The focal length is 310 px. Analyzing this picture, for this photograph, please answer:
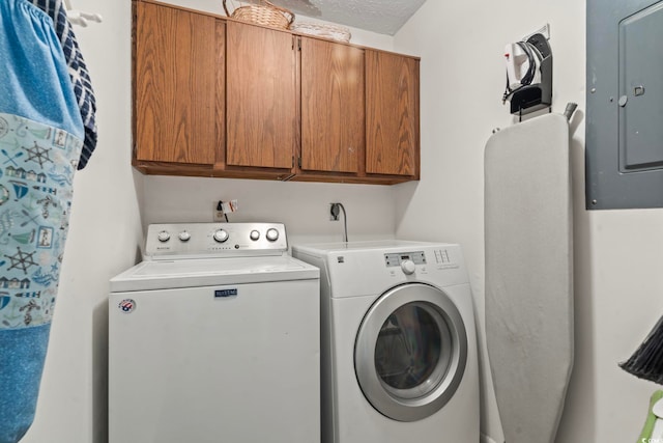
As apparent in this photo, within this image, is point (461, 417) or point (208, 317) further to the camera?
point (461, 417)

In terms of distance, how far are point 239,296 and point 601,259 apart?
124 cm

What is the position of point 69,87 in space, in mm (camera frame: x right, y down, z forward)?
(-416, -213, 494)

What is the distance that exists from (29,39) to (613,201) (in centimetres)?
145

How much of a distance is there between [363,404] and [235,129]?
1.38 metres

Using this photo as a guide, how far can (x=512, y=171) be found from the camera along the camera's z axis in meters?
1.23

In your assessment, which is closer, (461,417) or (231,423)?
(231,423)

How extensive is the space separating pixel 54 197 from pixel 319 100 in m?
1.46

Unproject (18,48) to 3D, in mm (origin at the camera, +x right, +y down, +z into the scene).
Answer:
(-436, -241, 432)

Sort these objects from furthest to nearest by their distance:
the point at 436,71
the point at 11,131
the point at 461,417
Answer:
the point at 436,71
the point at 461,417
the point at 11,131

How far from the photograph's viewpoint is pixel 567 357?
1039 mm

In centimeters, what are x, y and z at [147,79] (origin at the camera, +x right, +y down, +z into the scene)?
(-84, -65, 143)

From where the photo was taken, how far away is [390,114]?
189cm

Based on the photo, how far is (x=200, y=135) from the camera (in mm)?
1518

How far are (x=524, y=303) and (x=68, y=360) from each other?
57.3 inches

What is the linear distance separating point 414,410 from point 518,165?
42.1 inches

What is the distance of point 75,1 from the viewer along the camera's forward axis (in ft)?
2.56

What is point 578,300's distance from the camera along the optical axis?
1096 millimetres

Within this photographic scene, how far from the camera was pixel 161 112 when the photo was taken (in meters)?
1.45

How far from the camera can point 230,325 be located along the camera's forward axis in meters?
1.09

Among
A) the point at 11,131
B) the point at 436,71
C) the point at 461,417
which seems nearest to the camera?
the point at 11,131

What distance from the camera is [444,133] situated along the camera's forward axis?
1748 mm
